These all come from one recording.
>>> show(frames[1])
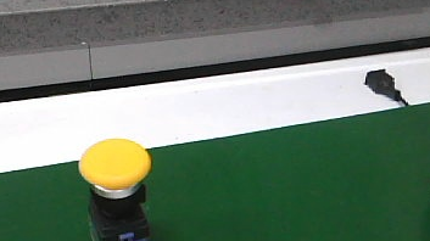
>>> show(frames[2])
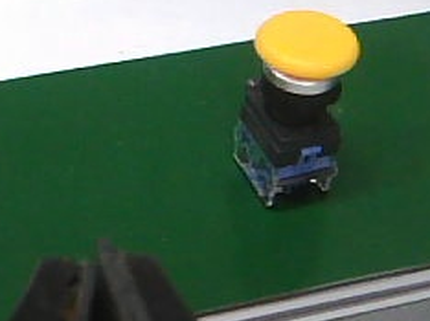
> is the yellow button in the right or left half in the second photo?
right
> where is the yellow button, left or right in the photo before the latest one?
left
